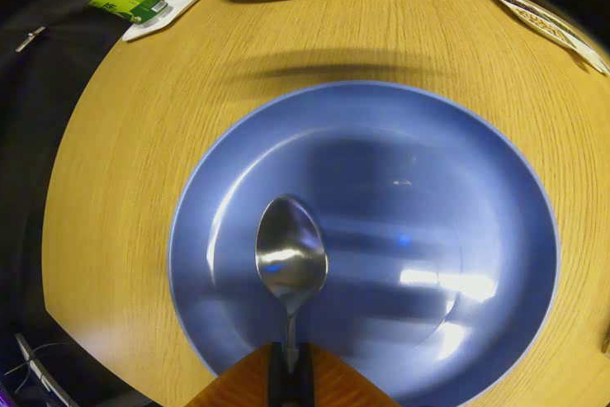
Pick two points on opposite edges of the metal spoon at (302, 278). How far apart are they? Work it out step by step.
True size ≈ 3.4 cm
Edges: (268, 289), (327, 271)
Size in pixels = √((327 - 268)² + (289 - 271)²) = 62 px
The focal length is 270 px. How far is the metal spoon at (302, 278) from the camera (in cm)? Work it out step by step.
Depth = focal length · true size / size in pixels = 270 · 3.4 / 62 = 14.8 cm
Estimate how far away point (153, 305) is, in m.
0.196
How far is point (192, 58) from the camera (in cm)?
18.8
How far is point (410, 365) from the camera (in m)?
0.124
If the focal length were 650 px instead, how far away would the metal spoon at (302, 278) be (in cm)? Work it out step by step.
Depth = focal length · true size / size in pixels = 650 · 3.4 / 62 = 35.6 cm
